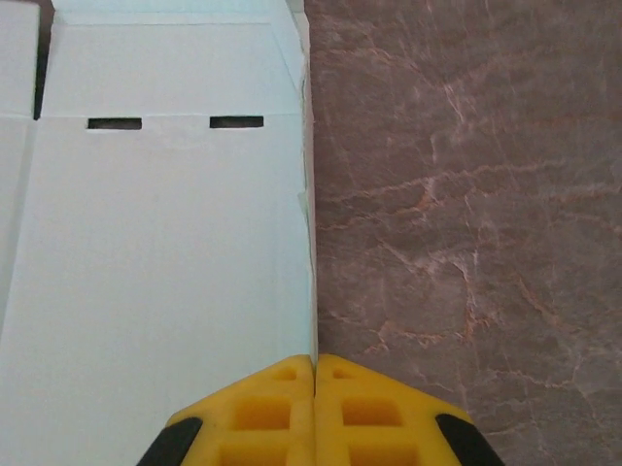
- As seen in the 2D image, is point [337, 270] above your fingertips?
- Yes.
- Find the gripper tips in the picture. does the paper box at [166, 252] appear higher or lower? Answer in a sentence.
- The paper box at [166, 252] is higher in the picture.
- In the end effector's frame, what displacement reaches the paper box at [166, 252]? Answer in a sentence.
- Using the gripper's own axes, the move from the fingertips to the paper box at [166, 252] is 5.1 centimetres left, 0.9 centimetres up and 4.4 centimetres forward.
